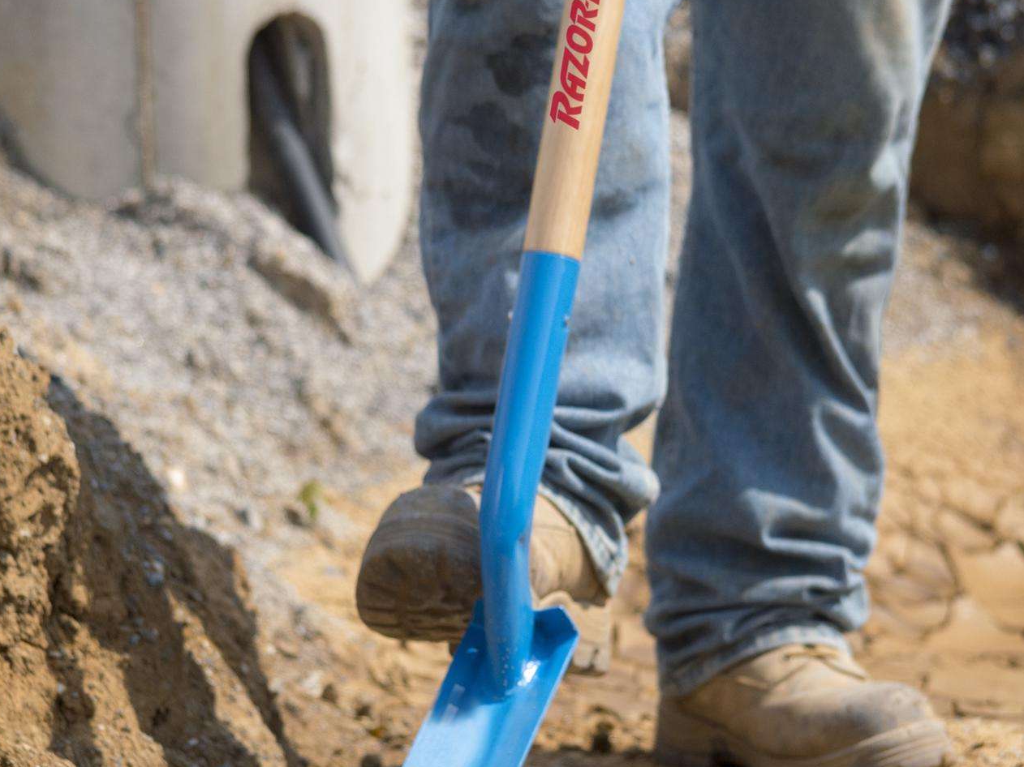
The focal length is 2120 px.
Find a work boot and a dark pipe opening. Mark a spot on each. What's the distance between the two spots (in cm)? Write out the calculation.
Work boot: at (805, 725), depth ≈ 192.2 cm
Dark pipe opening: at (294, 129), depth ≈ 321.6 cm
Difference across the image ≈ 101.0 cm
Depth difference = 321.6 − 192.2 = 129.4 cm
Distance = √(difference across the image² + depth difference²) = √(101.0² + 129.4²) = 164.2 cm
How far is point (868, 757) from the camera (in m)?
1.892
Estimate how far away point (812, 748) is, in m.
1.924
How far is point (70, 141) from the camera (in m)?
3.046
